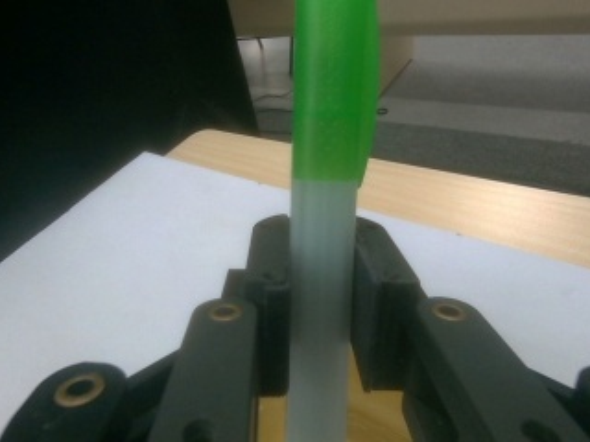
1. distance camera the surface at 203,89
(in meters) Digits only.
1.195
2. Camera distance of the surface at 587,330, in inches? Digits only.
9.6
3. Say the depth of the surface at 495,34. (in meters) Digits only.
1.319
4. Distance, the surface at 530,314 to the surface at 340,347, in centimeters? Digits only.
22.2
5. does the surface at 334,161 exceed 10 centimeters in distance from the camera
No
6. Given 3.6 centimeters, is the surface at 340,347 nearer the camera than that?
No
